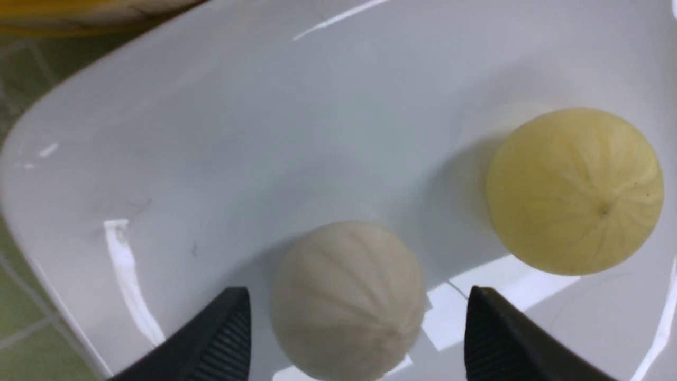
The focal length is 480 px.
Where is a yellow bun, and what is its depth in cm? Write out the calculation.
Position in the image: (574, 191)
Endpoints: (559, 110), (591, 273)
Apparent size = √((591 − 559)² + (273 − 110)²) = 166 px
Actual size ≈ 5.4 cm
Distance from the camera = focal length × actual size ÷ apparent size = 480 × 5.4 ÷ 166 = 15.6 cm
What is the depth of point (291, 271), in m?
0.150
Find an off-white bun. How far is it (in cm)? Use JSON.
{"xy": [347, 301], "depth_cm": 13.8}
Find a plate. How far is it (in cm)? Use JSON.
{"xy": [211, 132], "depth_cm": 15.4}
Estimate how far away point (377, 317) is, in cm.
13.7
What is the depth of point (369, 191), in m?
0.170
